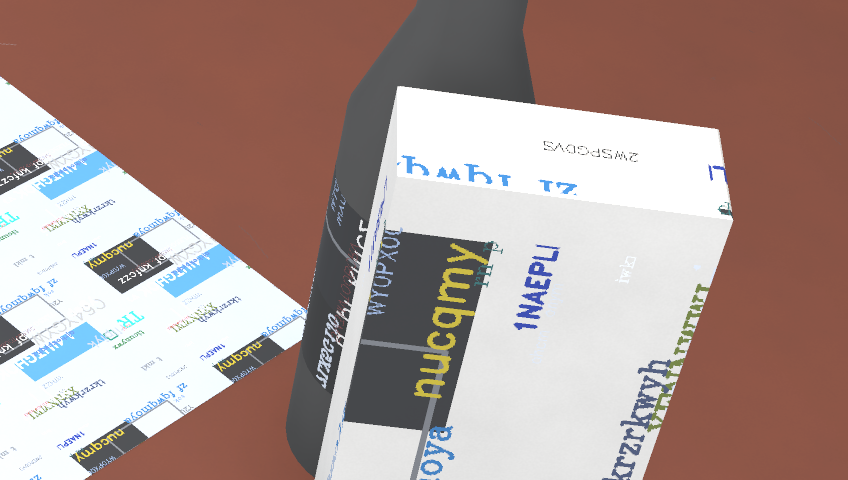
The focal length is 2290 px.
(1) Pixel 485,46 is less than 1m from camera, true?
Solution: Yes.
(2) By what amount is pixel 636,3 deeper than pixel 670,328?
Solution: 0.352m.
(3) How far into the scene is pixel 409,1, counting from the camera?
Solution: 0.976m.
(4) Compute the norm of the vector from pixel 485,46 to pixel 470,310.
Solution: 0.076m.
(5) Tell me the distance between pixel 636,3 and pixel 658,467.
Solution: 0.278m.
